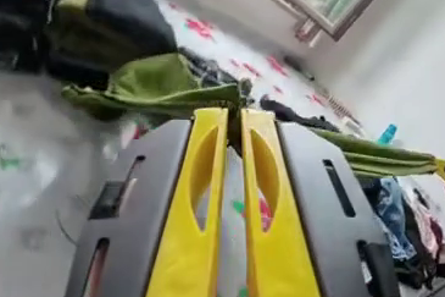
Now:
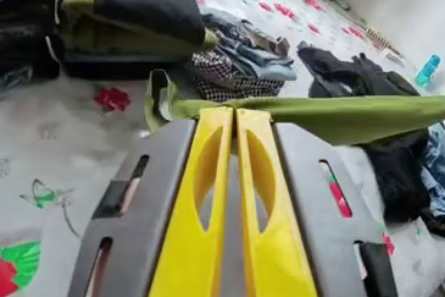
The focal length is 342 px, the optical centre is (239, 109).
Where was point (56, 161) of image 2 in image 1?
[25, 136]
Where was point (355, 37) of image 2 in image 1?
[317, 103]
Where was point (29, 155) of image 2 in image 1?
[1, 124]
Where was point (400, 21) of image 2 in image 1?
[361, 92]
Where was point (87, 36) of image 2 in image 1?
[72, 38]
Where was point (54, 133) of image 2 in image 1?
[27, 113]
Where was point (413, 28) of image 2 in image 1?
[373, 99]
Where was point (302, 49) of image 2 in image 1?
[265, 101]
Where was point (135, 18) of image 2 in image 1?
[118, 27]
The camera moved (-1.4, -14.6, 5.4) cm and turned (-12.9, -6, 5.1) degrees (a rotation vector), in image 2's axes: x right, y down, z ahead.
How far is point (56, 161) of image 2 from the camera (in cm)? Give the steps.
Same point in image 1: (25, 136)
Lens distortion: too large to triangulate
Estimated depth ≈ 57.1 cm
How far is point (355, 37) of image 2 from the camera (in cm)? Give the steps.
Same point in image 1: (317, 103)
Lens distortion: too large to triangulate
Estimated depth ≈ 223.9 cm
